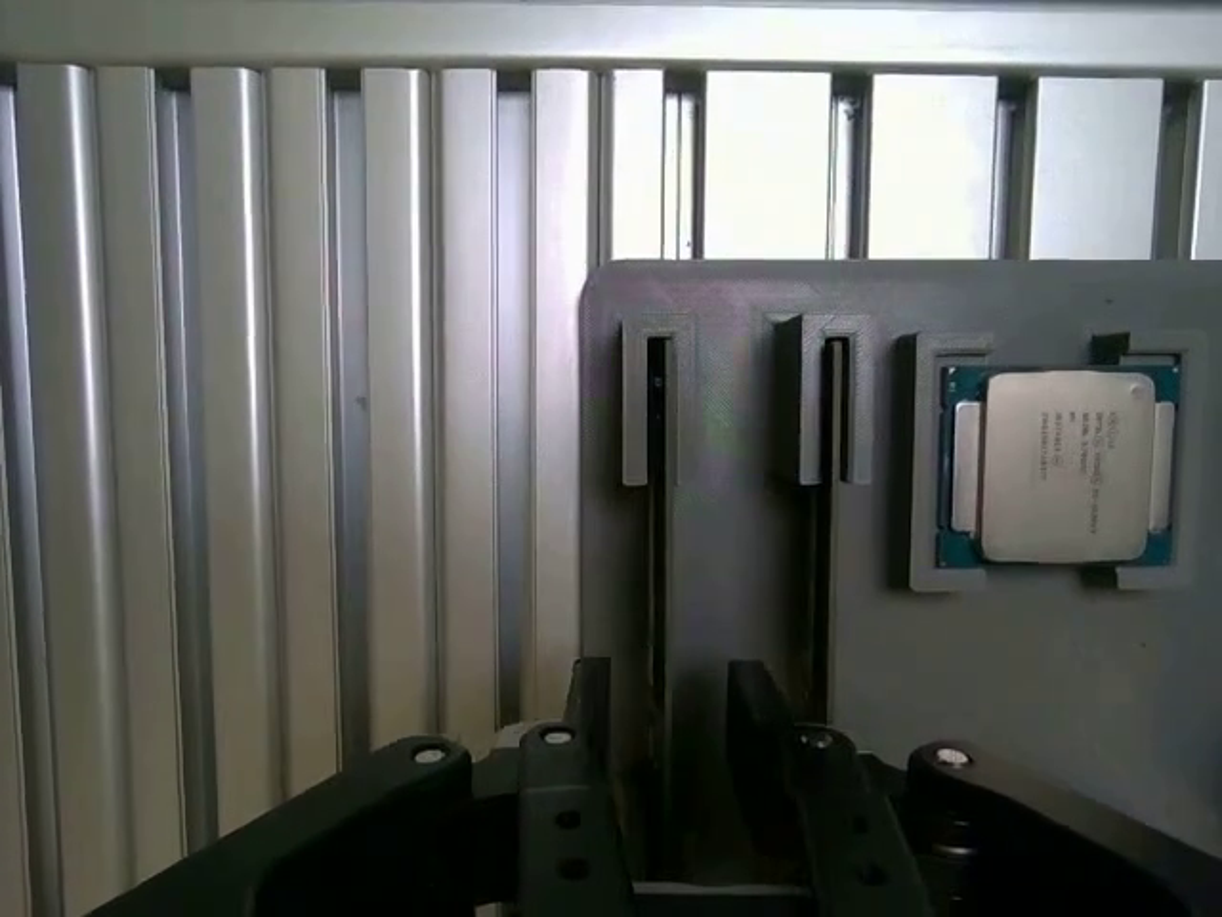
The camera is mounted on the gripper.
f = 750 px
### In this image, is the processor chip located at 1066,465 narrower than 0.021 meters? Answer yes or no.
No

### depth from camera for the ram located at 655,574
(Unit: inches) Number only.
6.7

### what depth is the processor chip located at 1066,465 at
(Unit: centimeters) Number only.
16.3

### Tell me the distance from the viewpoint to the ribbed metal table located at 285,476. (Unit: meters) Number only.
0.186

